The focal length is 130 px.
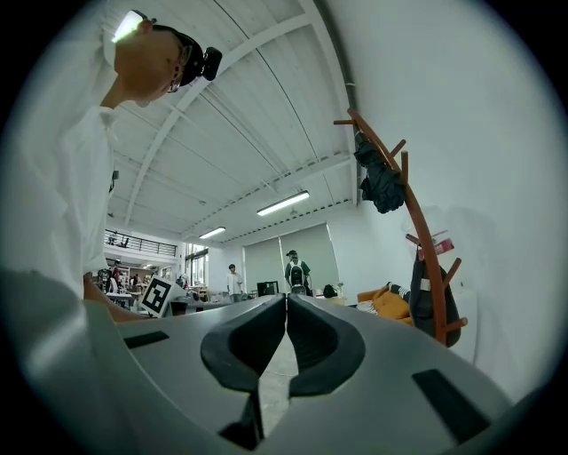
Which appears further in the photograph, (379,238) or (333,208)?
(333,208)

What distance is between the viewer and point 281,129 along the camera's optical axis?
5.076 feet

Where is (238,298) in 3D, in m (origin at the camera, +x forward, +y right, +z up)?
(3.565, -1.417, -2.043)

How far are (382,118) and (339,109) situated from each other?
76.9cm

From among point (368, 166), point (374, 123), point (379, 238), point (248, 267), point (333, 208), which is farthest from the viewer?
point (248, 267)

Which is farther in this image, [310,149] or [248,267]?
[248,267]

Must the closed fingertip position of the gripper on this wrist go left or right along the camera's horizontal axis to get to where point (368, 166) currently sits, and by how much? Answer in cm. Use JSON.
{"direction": "right", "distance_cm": 25.6}

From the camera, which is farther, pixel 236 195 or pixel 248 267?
pixel 248 267

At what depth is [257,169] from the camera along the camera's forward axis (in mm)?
2169

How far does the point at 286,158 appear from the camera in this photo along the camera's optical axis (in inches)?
80.42

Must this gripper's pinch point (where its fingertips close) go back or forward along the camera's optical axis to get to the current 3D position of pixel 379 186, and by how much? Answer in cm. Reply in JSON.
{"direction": "forward", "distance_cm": 20.4}

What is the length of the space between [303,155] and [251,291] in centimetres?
438.3

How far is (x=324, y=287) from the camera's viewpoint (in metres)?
3.587

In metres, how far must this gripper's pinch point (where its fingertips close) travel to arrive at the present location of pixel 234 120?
1.943

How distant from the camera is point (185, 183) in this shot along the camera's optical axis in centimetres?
211.4

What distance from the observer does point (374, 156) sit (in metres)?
0.330

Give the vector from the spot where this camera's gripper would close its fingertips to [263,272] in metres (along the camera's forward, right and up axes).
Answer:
(4.344, -0.794, -1.450)

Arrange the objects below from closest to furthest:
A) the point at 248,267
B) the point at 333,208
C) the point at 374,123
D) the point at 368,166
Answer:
the point at 368,166 < the point at 374,123 < the point at 333,208 < the point at 248,267

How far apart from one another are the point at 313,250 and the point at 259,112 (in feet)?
11.741

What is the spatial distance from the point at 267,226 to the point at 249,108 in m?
3.716

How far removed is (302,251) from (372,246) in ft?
6.668

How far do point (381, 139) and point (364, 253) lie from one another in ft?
9.320

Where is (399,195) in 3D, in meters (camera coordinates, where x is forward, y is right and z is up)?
(0.278, 0.291, 0.087)

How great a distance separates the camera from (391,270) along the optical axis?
196.8cm

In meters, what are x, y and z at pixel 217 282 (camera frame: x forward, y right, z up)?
(4.790, -2.729, -2.126)

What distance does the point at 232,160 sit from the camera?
1901 millimetres

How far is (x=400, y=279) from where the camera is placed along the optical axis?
158.3 centimetres
